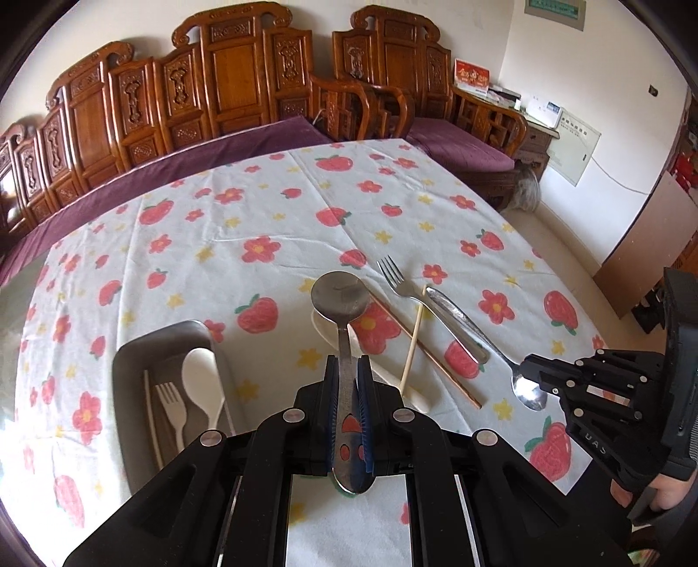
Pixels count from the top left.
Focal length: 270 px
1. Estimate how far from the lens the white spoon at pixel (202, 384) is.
226 millimetres.
